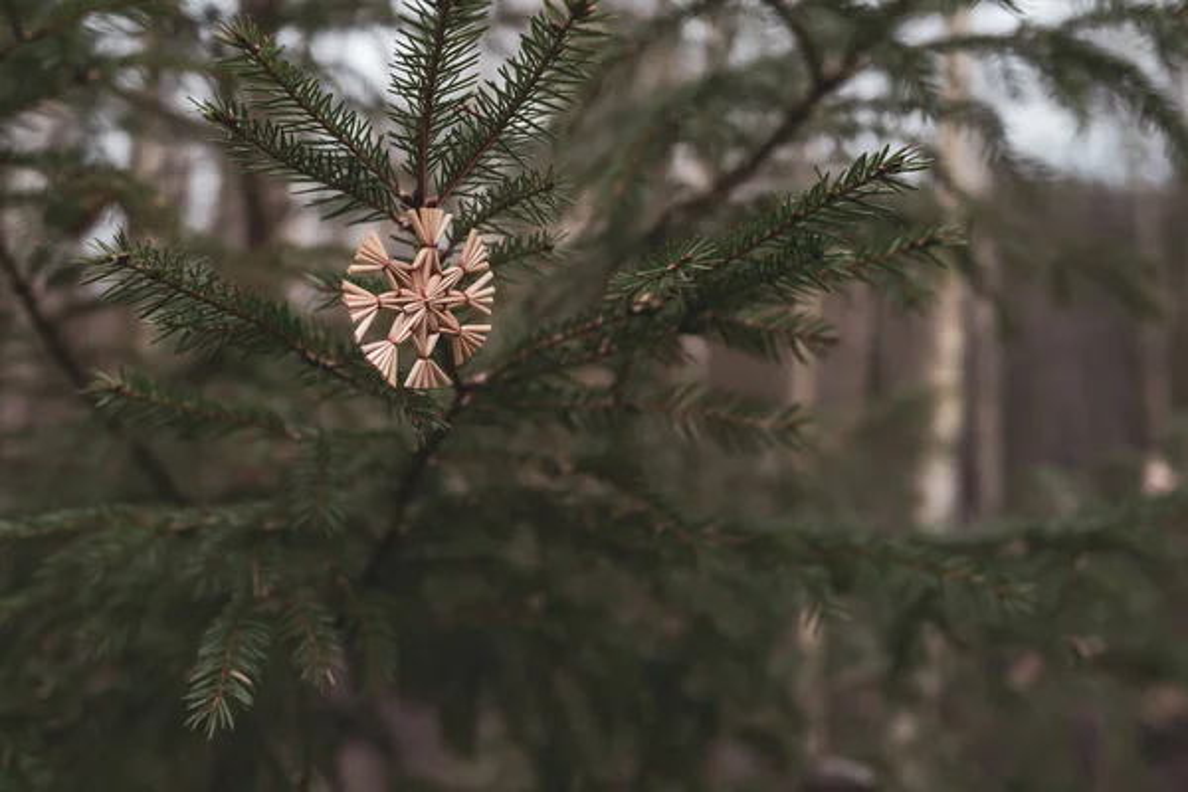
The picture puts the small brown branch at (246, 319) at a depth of 491 mm.
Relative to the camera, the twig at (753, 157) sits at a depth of 745 mm.
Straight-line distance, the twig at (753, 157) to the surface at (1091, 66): 174 mm.
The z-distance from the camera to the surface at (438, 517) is 663 mm.
